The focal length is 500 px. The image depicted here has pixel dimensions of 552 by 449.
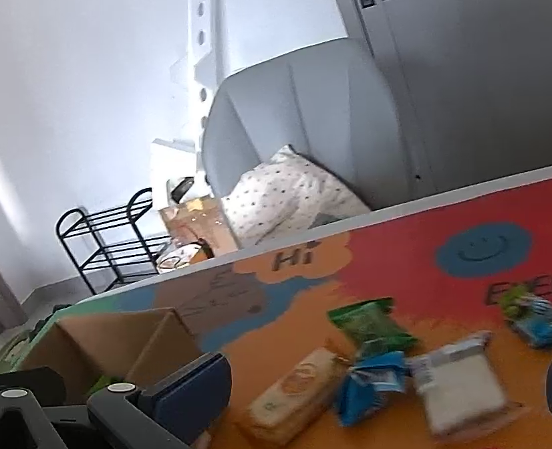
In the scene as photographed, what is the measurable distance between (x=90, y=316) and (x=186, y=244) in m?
1.68

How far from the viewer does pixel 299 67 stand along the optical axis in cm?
113.6

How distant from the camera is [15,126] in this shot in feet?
7.97

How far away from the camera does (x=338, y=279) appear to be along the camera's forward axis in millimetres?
500

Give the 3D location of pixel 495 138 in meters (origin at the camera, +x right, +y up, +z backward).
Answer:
(0.887, 0.360, -1.888)

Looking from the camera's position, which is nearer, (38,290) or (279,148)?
(279,148)

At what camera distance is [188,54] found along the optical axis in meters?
1.96

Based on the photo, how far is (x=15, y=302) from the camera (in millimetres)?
2823

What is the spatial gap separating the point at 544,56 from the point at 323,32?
88.2 centimetres

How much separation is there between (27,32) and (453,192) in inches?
92.96

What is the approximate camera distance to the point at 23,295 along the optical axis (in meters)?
2.91

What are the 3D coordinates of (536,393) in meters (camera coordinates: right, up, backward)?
(0.164, -0.110, -0.277)

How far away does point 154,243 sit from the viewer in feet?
7.33

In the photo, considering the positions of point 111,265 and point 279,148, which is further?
point 111,265

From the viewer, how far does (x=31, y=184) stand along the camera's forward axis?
258.2 centimetres

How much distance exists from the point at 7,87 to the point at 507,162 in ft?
8.23

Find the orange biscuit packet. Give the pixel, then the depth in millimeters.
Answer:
(290, 399), 343 millimeters
